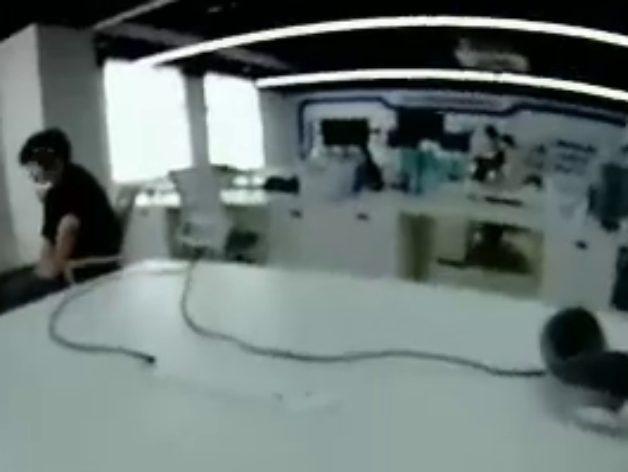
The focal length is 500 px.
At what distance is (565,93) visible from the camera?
4989 mm

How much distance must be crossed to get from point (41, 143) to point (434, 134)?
424.6 centimetres

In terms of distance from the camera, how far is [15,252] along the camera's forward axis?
3.711 metres

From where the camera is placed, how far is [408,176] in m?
5.425

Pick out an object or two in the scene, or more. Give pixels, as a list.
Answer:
- cable (223,342)

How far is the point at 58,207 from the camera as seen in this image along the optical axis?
81.16 inches

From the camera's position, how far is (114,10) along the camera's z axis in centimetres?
368.9

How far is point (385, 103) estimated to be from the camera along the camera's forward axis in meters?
5.560

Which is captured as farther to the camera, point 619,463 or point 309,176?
point 309,176

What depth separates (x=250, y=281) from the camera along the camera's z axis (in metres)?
1.048

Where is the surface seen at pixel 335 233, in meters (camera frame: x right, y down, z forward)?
(0.117, -0.015, 2.758)

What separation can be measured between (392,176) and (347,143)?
596mm

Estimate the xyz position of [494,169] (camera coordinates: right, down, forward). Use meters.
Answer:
(1.942, -0.803, 5.175)

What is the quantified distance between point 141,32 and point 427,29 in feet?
9.911

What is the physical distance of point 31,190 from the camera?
11.494ft

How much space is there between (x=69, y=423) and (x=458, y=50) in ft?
18.737

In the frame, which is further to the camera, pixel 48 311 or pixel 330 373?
pixel 48 311

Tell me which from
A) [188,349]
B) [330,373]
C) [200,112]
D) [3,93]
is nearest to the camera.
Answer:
[330,373]
